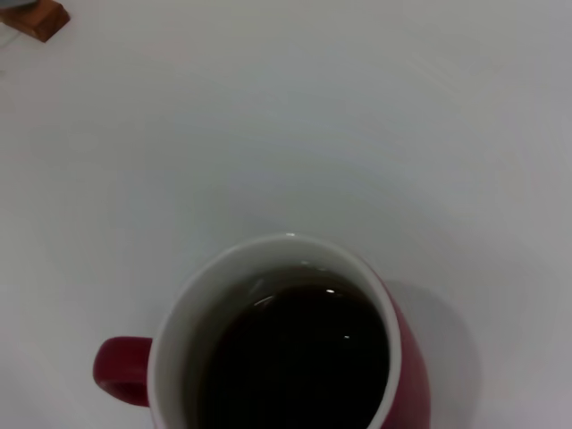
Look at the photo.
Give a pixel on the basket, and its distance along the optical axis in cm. I don't see the basket anywhere in the frame.
